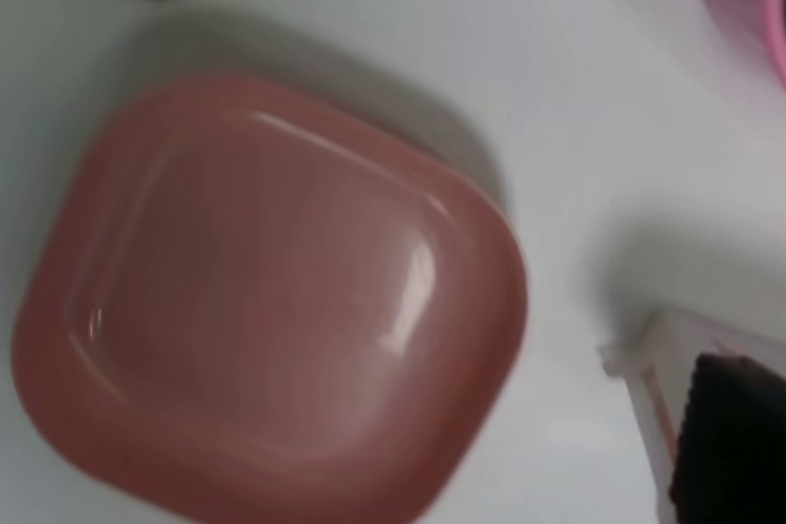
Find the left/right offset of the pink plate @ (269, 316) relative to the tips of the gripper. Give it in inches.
My estimate is 0.5 inches left.
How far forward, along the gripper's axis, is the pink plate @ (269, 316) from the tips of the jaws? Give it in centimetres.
Approximately 15.7 centimetres.
